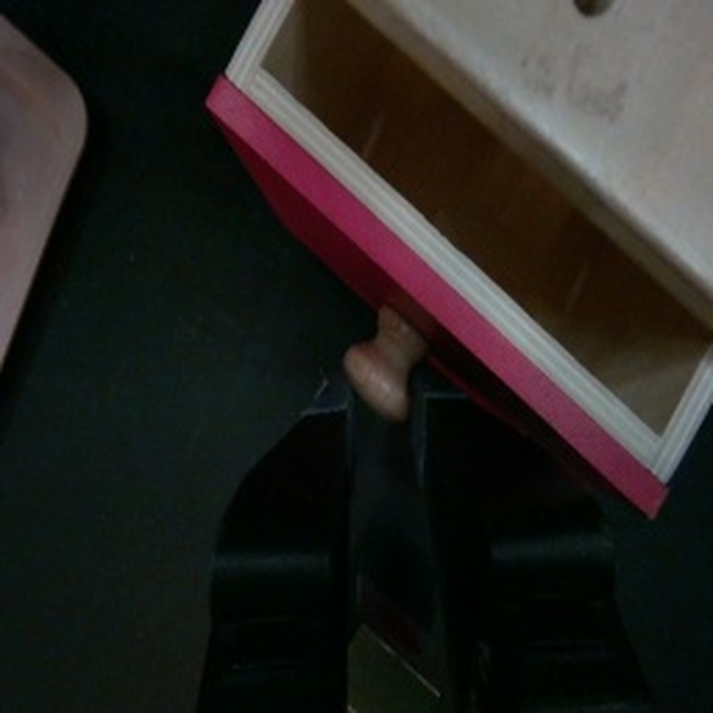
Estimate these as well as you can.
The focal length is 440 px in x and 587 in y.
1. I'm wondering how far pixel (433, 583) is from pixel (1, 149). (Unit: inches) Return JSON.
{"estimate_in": 8.5}
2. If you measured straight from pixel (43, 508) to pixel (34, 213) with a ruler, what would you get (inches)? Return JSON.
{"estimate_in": 3.5}
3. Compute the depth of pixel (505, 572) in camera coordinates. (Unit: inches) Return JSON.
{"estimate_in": 2.8}
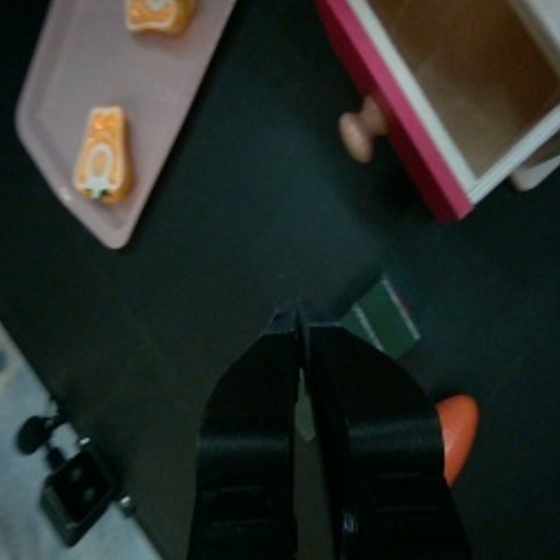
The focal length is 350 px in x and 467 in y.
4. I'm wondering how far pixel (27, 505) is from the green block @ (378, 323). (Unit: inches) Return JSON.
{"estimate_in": 15.4}
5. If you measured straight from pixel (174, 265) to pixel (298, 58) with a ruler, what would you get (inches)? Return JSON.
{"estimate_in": 6.1}
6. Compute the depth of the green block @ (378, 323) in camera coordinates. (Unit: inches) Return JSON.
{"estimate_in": 8.6}
